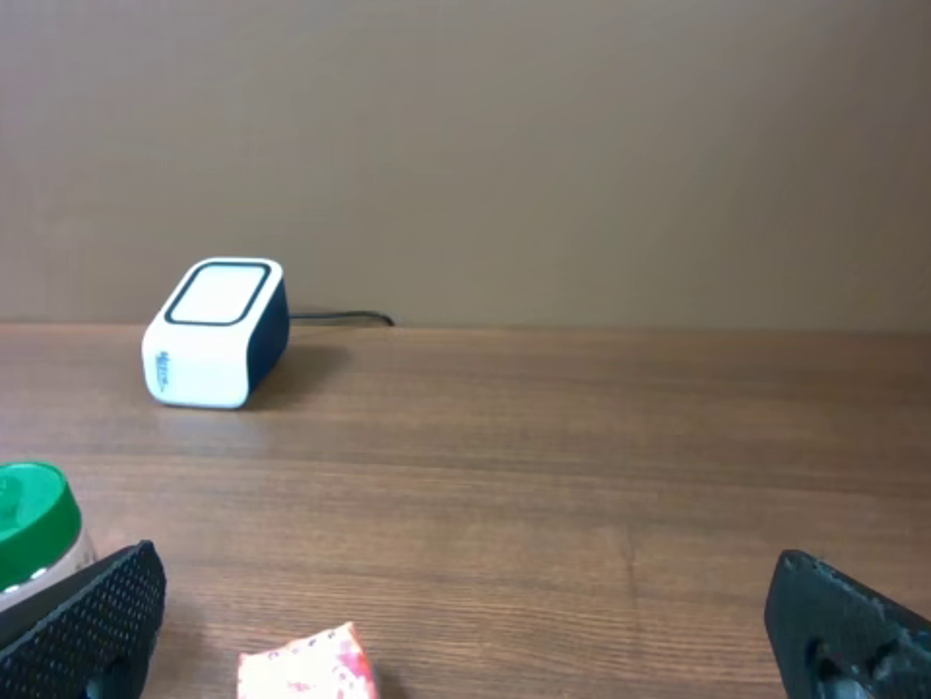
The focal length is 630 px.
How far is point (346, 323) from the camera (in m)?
0.646
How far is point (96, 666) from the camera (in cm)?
8.0
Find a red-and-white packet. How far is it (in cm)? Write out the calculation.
Location: (319, 668)
Edge pixels: (239, 661), (367, 661)
Apparent size = 367 - 239 = 128 px
Physical size: about 5.3 cm
Depth = focal length * physical size / apparent size = 630 * 5.3 / 128 = 26.1 cm
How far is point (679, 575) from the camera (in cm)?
33.8
